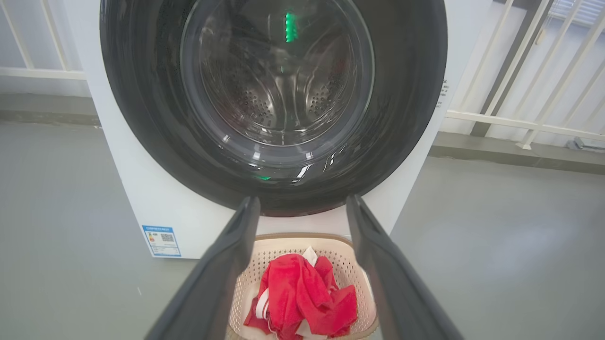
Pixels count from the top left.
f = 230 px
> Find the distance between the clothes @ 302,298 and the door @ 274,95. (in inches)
about 14.7 inches
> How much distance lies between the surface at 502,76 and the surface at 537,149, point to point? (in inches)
about 23.2 inches
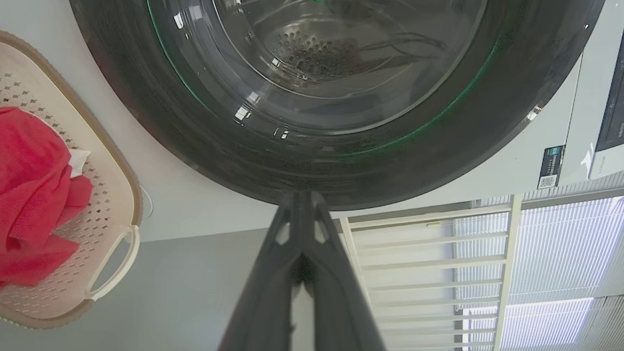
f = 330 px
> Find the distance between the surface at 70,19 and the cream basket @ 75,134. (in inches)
about 6.1 inches
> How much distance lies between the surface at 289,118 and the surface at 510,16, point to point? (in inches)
about 10.4 inches
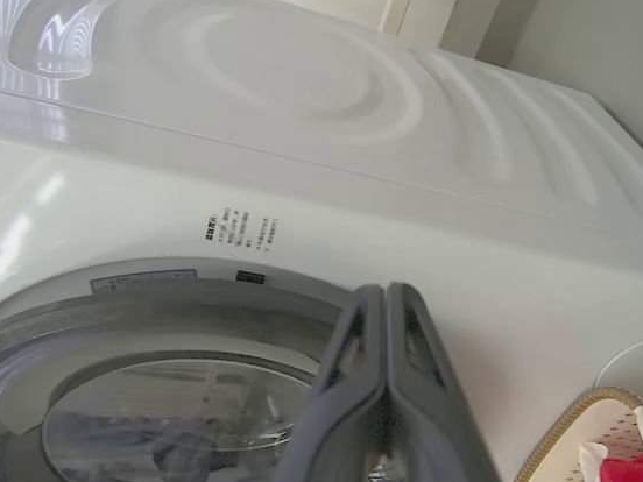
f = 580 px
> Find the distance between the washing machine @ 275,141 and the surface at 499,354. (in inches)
about 10.4 inches
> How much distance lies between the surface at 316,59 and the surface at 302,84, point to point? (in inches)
about 3.1 inches
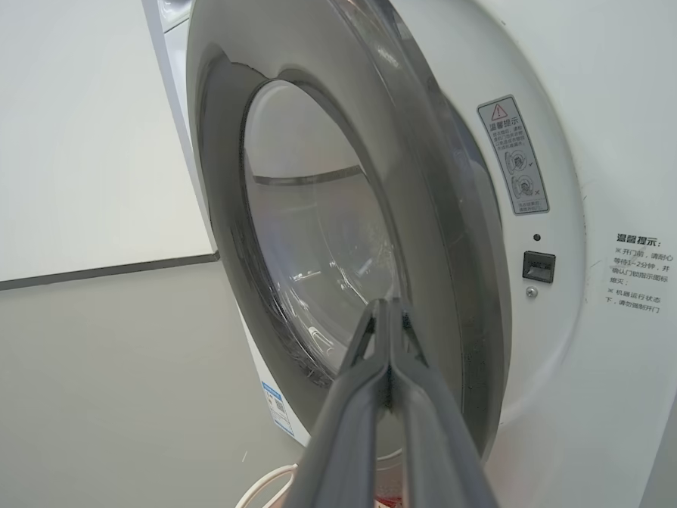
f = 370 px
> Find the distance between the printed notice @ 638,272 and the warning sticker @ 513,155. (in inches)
about 4.5 inches
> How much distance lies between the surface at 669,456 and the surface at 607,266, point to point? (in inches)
about 25.5 inches
